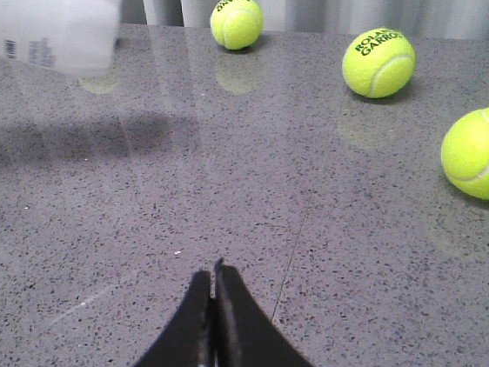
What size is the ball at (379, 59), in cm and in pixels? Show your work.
Physical size ~ 6.3 cm
Edge pixels: (379, 28), (379, 97)
Apparent size = 97 - 28 = 69 px
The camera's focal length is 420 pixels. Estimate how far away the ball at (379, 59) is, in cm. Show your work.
Depth = focal length * physical size / apparent size = 420 * 6.3 / 69 = 38.3 cm
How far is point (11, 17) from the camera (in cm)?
29.5
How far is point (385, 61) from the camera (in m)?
0.376
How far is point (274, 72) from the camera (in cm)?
50.4
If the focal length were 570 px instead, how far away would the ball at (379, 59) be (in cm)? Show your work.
Depth = focal length * physical size / apparent size = 570 * 6.3 / 69 = 52.0 cm
